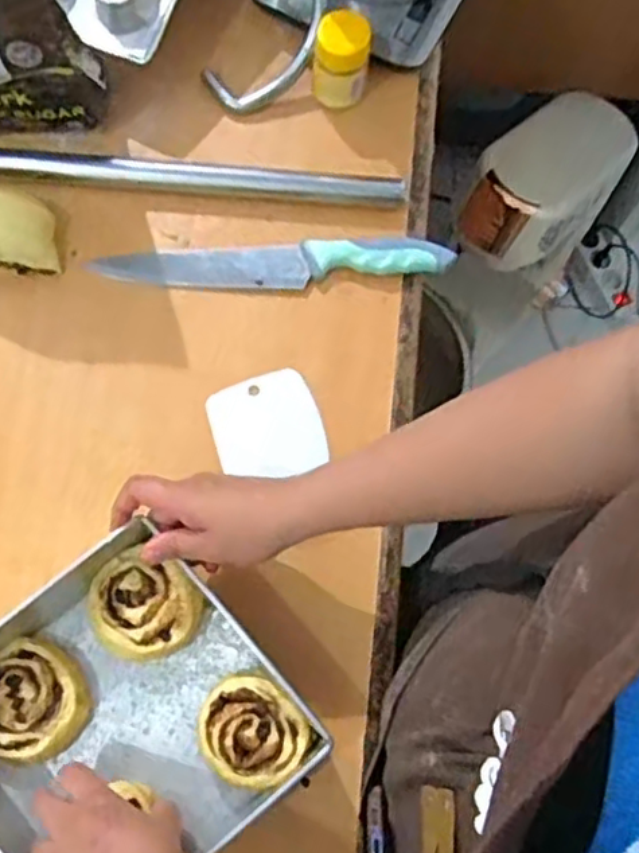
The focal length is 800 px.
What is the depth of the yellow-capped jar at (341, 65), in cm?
67.8
